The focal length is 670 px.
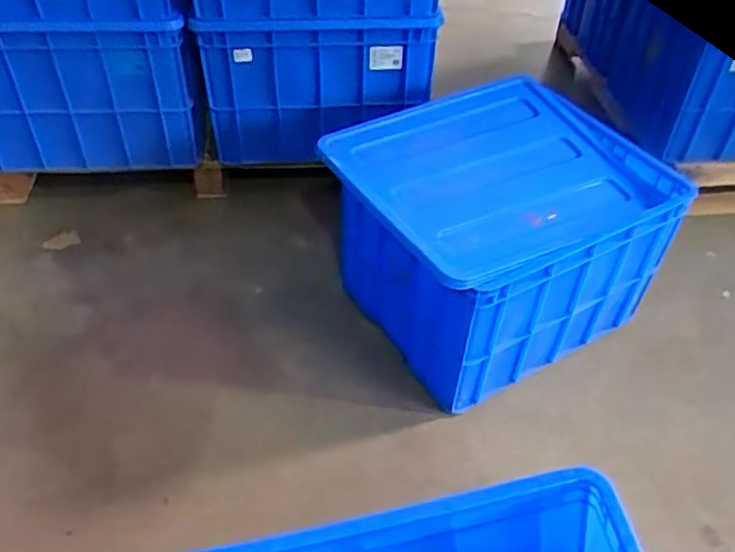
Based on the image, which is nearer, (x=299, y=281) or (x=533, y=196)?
(x=533, y=196)

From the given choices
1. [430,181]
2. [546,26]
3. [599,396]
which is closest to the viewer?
[430,181]

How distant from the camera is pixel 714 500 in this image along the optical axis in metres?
1.29

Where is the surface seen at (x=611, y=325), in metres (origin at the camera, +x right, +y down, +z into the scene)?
(0.558, 0.113, 1.531)

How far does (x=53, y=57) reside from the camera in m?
1.52

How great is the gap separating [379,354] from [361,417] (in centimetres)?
19.4

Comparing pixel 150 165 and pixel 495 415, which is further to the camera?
pixel 150 165

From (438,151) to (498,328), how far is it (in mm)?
429

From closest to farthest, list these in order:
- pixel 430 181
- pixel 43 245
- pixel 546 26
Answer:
pixel 430 181 → pixel 43 245 → pixel 546 26

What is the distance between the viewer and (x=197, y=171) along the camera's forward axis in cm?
182.1

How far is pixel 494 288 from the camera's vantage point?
1140mm

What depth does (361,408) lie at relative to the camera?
1413 mm

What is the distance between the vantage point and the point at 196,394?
136.9cm

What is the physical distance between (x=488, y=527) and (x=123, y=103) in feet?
4.27

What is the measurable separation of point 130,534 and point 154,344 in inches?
18.00

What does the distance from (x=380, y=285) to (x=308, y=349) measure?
248 mm

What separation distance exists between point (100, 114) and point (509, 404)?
1185mm

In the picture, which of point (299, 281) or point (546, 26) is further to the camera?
point (546, 26)

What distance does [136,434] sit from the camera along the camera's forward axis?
4.370 ft

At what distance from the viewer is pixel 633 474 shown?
4.304 feet

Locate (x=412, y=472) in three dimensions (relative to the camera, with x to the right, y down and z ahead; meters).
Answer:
(0.089, 0.390, 1.327)

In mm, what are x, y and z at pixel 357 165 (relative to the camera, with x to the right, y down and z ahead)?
(-21, -235, 1424)

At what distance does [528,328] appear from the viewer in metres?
1.32
